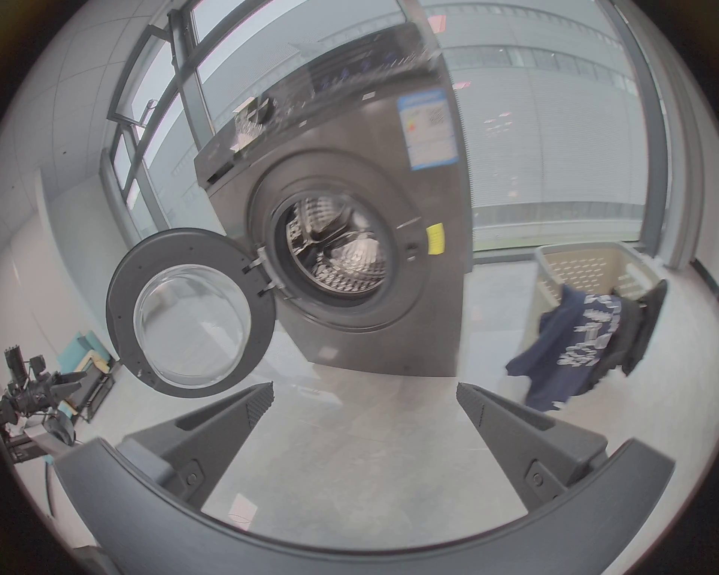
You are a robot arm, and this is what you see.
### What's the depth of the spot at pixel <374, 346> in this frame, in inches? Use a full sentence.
From the lens, the spot at pixel <374, 346> is about 22.1 inches away.

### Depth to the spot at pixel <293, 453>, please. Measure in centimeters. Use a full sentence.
The range from the camera to the spot at pixel <293, 453> is 48.4 centimeters.

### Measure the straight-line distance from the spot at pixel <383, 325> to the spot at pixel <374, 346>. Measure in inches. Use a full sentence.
The straight-line distance between the spot at pixel <383, 325> and the spot at pixel <374, 346> is 4.0 inches.

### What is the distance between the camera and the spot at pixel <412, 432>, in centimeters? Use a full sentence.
The range from the camera to the spot at pixel <412, 432> is 46.8 centimeters.

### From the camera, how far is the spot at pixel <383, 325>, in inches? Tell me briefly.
The depth of the spot at pixel <383, 325> is 19.6 inches.

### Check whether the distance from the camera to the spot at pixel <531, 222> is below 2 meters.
Yes

